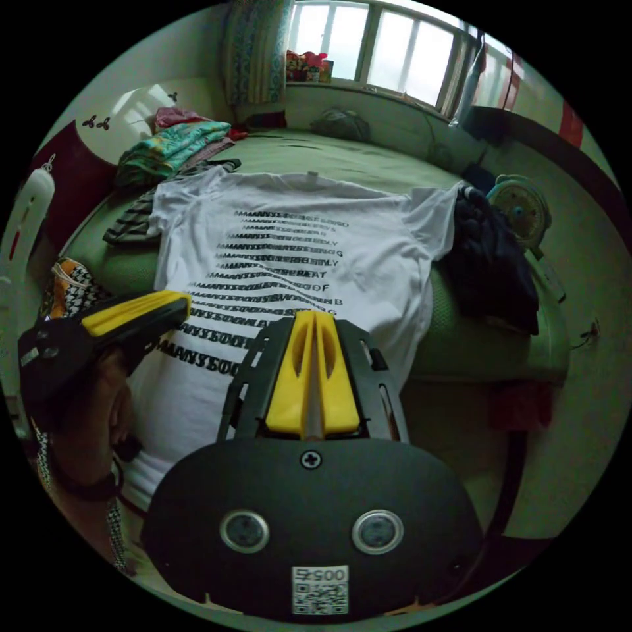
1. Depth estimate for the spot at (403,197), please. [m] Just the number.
0.45
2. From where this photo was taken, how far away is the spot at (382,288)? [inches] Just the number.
12
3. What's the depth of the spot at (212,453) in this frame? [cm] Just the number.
4
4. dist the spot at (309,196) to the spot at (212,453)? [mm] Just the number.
535
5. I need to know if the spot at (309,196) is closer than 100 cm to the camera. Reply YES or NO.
YES.
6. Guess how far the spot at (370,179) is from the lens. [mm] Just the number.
537
